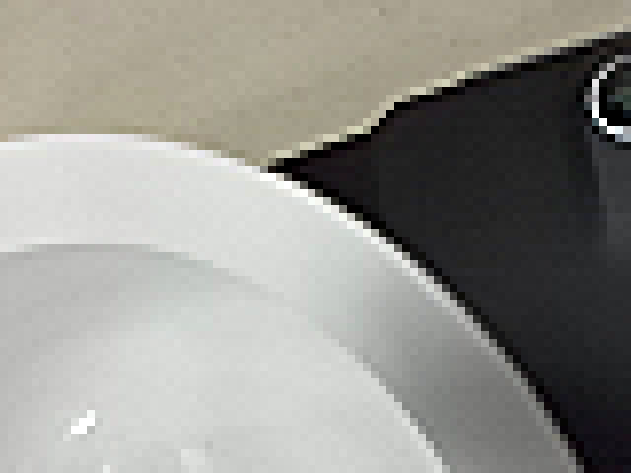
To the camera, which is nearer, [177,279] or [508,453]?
[508,453]

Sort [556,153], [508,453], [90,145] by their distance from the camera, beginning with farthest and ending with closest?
[556,153]
[90,145]
[508,453]

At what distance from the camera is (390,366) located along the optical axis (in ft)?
0.451

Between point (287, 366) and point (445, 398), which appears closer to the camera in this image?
point (445, 398)

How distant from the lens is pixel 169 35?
3.255 ft

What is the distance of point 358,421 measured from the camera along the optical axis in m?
0.157

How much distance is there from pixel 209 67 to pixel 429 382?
34.24 inches

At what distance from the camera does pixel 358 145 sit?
51.5 cm

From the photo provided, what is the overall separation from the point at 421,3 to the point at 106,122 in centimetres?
49.6

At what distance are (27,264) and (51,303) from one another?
12mm

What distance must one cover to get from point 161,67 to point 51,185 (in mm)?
879

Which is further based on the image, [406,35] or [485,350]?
[406,35]

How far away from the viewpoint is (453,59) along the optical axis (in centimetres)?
78.8

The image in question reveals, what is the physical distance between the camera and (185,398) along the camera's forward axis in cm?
17.6

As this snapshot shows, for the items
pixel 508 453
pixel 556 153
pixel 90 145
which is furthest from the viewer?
pixel 556 153

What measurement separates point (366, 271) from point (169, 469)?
3.06 inches

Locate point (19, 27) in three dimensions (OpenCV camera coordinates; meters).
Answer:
(-0.435, -0.311, 1.144)

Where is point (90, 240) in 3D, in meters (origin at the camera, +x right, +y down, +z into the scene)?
(-0.047, 0.001, 0.158)

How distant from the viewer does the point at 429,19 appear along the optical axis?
811 mm

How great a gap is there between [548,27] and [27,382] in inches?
27.22

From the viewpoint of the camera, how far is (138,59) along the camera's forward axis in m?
1.019

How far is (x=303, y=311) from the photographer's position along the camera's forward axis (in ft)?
0.495

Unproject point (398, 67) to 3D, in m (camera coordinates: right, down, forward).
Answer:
(0.096, -0.194, 0.820)
